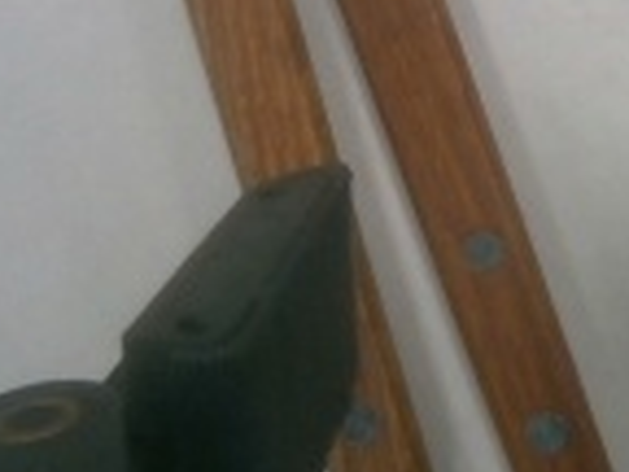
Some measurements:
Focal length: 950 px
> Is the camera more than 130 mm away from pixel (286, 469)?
nope
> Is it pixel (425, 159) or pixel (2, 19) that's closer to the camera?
Pixel (425, 159) is nearer.
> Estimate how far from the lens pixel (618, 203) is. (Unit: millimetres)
Around 142 mm.
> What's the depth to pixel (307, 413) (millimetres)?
That's 84 mm.
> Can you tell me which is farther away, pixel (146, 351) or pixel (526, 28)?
Pixel (526, 28) is the farther one.
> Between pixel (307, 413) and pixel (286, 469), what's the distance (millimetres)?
Roughly 6 mm in a straight line.
